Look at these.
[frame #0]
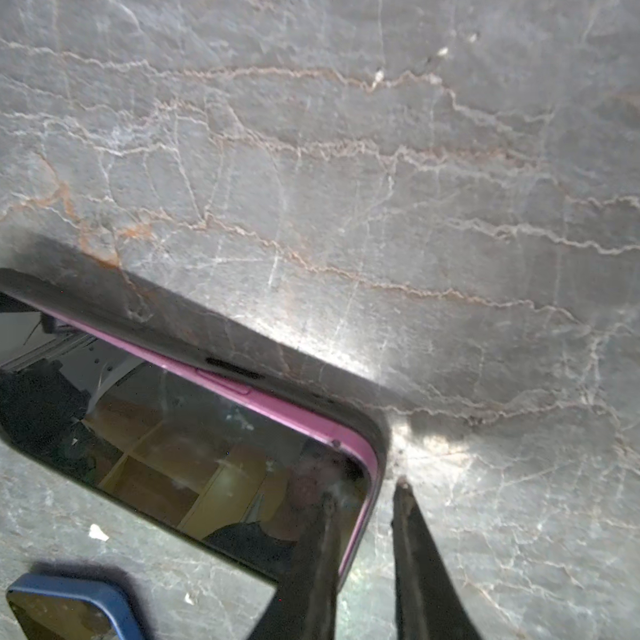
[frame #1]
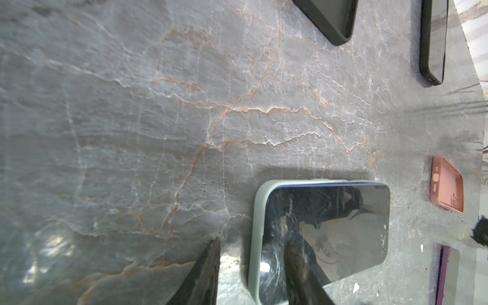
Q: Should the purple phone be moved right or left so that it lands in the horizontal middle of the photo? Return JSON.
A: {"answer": "left"}
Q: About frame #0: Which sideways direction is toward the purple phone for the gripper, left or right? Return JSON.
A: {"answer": "left"}
